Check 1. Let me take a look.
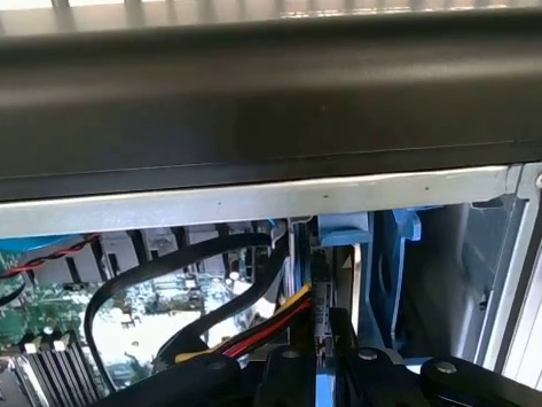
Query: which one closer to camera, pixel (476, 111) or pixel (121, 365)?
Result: Pixel (476, 111).
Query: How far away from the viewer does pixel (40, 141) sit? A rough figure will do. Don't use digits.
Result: Eleven centimetres.
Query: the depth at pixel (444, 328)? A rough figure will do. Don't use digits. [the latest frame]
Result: Twenty centimetres.
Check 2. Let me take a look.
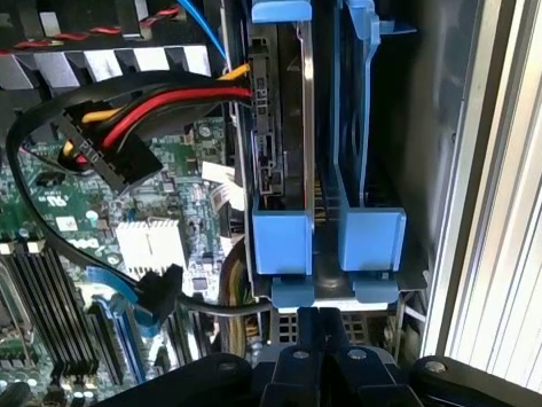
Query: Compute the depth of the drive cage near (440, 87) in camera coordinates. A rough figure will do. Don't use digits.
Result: Sixteen centimetres.
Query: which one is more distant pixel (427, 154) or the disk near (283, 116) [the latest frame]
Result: Pixel (427, 154).
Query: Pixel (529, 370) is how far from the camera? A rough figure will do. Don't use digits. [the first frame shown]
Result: Forty-four centimetres.
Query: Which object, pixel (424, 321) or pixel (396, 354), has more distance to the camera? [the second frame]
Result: Pixel (396, 354).
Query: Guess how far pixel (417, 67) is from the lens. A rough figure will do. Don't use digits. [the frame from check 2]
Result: Seventeen centimetres.
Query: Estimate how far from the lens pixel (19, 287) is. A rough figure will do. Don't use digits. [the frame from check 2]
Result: Thirty-six centimetres.
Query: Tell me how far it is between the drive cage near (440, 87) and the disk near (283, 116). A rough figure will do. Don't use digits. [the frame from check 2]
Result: Six centimetres.
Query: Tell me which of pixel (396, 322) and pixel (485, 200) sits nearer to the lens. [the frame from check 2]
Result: Pixel (396, 322).
